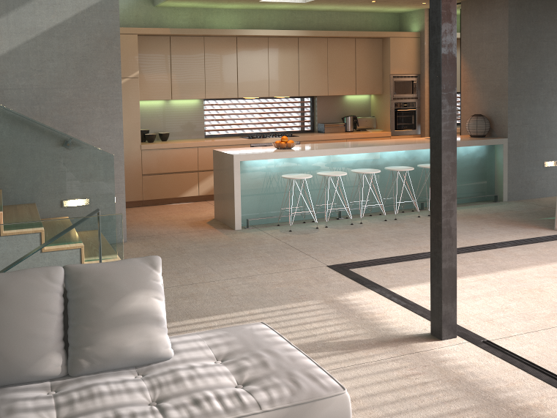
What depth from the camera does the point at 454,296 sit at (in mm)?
4420

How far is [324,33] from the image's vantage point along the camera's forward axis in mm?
10035

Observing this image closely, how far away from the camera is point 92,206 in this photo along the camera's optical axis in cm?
575

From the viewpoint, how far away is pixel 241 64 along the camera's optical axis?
9.81m

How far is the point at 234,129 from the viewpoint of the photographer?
1051 centimetres

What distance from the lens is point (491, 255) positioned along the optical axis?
6.60m

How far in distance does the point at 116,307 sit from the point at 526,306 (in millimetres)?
3365

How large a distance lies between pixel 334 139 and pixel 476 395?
7.08 metres

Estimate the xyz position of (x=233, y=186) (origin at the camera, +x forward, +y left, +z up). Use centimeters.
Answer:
(771, 54, 27)

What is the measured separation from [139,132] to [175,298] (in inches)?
171

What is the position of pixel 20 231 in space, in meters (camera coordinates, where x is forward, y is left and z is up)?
(3.53, 1.41, -0.12)

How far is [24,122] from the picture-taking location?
539cm

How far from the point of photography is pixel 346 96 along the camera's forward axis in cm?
1108

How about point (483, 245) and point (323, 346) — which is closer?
point (323, 346)

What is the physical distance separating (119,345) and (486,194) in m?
7.41

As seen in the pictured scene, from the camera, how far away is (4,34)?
6.38m

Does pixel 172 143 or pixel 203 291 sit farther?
pixel 172 143

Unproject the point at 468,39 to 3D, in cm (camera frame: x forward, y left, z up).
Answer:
(968, -289, 257)

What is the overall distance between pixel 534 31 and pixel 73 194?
689 cm

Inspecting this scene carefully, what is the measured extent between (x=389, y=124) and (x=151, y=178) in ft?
13.5

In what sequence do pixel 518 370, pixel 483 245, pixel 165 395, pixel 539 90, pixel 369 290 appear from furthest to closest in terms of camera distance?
pixel 539 90 > pixel 483 245 > pixel 369 290 > pixel 518 370 > pixel 165 395

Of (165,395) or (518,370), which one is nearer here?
(165,395)

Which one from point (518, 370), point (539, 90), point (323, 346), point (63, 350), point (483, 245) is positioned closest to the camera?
point (63, 350)
